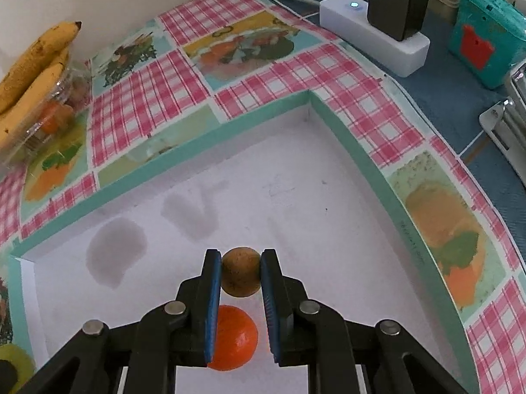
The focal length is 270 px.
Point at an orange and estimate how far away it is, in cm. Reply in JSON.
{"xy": [237, 332], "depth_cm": 11.4}
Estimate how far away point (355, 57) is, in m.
0.196
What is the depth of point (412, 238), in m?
0.116
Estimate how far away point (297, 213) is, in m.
0.161
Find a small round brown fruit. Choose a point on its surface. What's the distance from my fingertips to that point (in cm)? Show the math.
Where the fingertips would meet: pixel (239, 262), depth ≈ 12.9 cm
Small round brown fruit: pixel (239, 262), depth ≈ 12.2 cm
Forward = object depth − fingertip depth = 12.2 − 12.9 = -0.7 cm
Right of the fingertips ≈ 0.0 cm
Down from the fingertips ≈ -0.2 cm
Distance = √(forward² + right² + down²) = √((-0.7)² + 0.0² + (-0.2)²) = 0.7 cm
